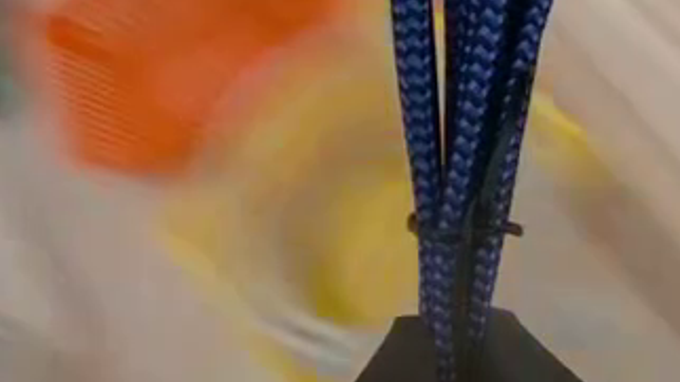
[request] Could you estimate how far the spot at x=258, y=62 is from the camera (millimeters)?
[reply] 390 mm
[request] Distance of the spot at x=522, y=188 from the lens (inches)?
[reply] 12.8 in
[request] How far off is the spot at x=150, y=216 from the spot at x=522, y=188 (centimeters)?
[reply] 20.3 cm
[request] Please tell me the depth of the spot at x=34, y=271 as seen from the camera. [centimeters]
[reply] 40.1 cm
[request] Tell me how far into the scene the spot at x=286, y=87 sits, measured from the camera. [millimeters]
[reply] 379 mm
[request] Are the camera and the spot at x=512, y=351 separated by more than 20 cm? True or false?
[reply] false
